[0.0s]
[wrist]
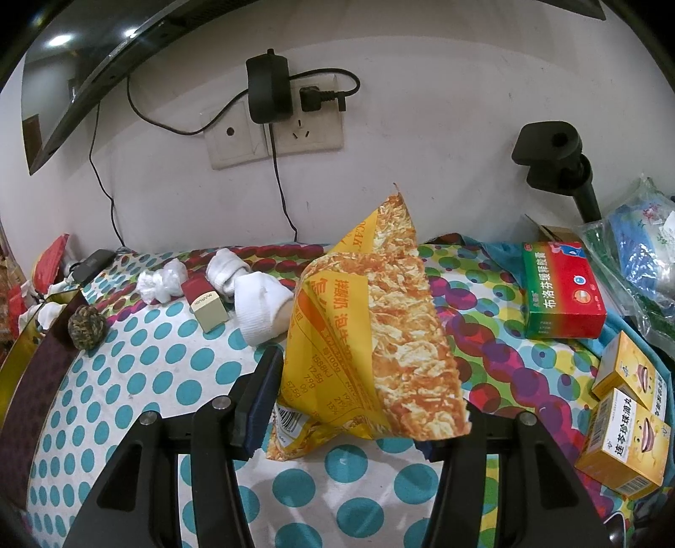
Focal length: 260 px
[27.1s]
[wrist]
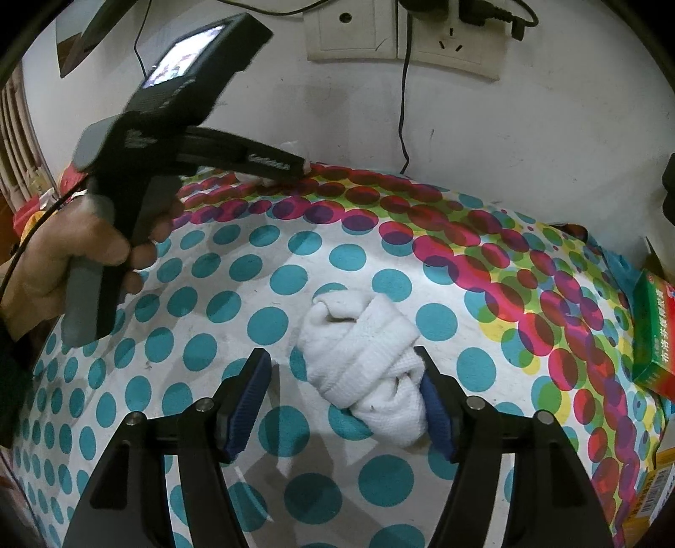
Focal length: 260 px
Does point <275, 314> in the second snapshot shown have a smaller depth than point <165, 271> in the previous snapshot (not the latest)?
Yes.

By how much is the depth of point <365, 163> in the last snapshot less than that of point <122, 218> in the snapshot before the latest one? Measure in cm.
11.5 cm.

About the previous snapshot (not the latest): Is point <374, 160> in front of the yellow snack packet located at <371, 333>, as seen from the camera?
No.

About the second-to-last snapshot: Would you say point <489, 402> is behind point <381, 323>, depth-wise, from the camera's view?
Yes.

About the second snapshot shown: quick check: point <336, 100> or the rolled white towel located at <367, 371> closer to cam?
The rolled white towel located at <367, 371>.

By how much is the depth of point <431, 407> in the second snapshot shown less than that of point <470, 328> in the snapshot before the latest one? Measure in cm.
10.4 cm.

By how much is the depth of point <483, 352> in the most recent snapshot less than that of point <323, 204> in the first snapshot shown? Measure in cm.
17.4 cm.

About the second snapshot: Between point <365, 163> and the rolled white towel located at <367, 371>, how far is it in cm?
21.9 cm.

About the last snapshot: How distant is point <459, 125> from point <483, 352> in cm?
18.1 cm.

